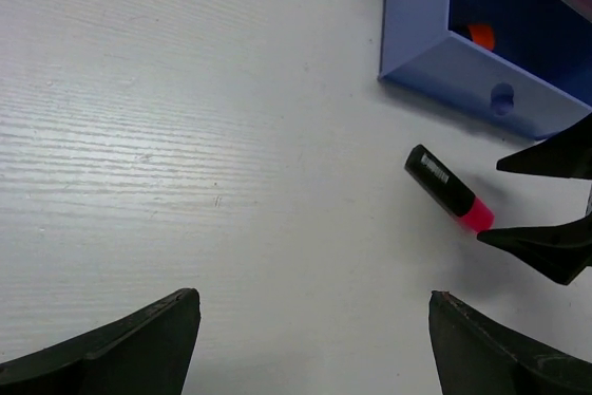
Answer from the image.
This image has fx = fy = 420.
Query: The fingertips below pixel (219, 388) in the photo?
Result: no
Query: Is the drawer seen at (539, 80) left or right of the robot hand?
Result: right
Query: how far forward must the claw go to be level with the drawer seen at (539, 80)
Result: ~9.1 in
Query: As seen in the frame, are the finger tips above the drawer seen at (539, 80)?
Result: no
